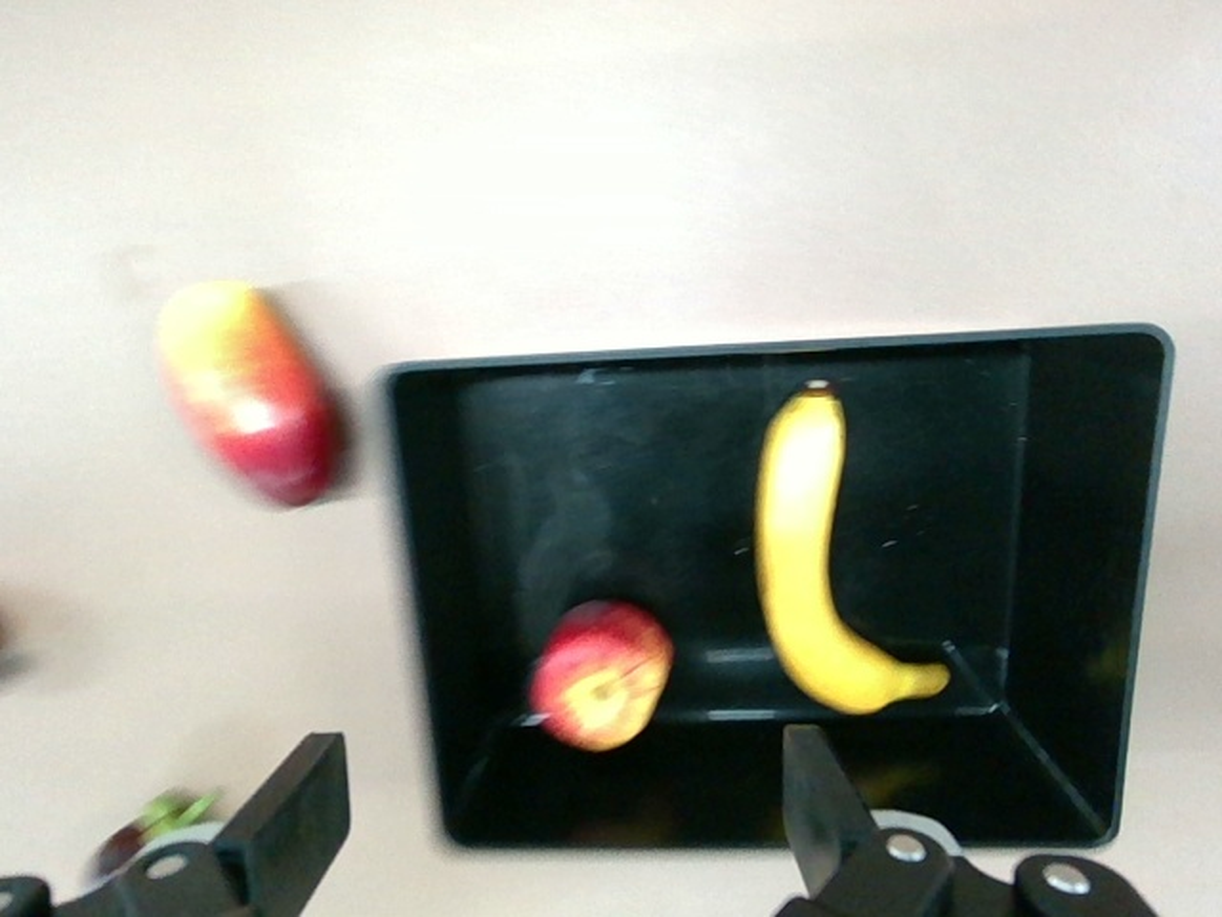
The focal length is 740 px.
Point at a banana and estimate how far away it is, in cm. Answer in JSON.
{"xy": [829, 660], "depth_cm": 39.4}
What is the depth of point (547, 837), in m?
0.365
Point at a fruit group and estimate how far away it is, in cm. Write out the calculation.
Location: (249, 390)
Endpoints: (180, 291), (317, 496)
Size in the image = √((317 − 180)² + (496 − 291)²) = 247 px
True size ≈ 12.1 cm
Distance from the camera = focal length × true size / size in the image = 740 × 12.1 / 247 = 36.3 cm
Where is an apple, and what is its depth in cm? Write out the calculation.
Location: (608, 654)
Endpoints: (568, 742), (635, 607)
Size in the image = √((635 − 568)² + (742 − 607)²) = 151 px
True size ≈ 7.8 cm
Distance from the camera = focal length × true size / size in the image = 740 × 7.8 / 151 = 38.2 cm
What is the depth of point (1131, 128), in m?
0.351
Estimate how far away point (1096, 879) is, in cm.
9.4
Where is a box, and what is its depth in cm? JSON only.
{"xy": [566, 478], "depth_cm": 41.5}
